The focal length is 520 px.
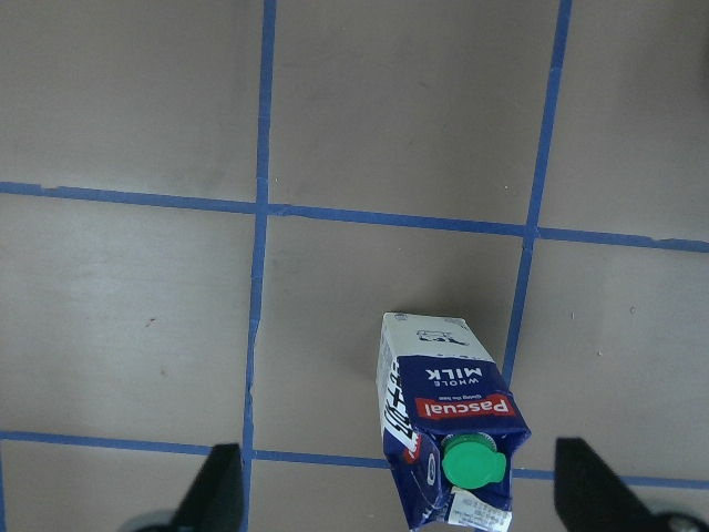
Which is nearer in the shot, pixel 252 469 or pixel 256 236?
pixel 256 236

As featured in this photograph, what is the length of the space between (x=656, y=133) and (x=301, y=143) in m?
0.303

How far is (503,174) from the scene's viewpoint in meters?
0.446

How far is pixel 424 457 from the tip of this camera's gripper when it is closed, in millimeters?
174

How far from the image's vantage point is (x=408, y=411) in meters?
0.308

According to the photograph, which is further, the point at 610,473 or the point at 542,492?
the point at 542,492

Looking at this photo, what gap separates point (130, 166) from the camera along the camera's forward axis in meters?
0.442

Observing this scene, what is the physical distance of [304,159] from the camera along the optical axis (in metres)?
0.441

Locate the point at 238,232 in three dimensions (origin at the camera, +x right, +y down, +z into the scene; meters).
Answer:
(-0.104, -0.030, 0.455)

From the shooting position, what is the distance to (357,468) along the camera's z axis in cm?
50.6

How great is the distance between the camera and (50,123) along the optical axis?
17.08 inches

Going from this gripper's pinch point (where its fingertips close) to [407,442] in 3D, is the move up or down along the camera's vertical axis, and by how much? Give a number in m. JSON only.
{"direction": "down", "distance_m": 0.062}

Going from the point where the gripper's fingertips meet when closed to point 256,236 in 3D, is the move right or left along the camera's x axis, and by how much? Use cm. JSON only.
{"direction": "left", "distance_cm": 10.1}

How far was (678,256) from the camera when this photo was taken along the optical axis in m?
0.463

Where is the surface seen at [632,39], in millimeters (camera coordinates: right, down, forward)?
(226, -187, 422)

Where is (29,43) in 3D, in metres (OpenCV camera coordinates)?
(-0.269, -0.182, 0.420)

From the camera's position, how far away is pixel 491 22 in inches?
16.48

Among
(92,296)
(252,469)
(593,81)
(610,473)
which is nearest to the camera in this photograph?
(610,473)

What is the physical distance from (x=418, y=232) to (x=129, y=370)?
0.298 metres

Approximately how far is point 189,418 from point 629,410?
423 millimetres

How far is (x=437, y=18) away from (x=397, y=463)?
34.3 centimetres

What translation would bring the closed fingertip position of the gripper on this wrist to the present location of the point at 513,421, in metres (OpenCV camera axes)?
(0.079, 0.032, 0.138)

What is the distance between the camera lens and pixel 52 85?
0.427 meters

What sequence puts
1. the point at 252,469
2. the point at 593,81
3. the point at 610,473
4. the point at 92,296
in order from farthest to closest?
the point at 252,469 → the point at 92,296 → the point at 593,81 → the point at 610,473

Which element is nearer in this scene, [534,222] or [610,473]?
[610,473]

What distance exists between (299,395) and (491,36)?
35.8 cm

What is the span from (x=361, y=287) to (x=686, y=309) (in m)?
0.300
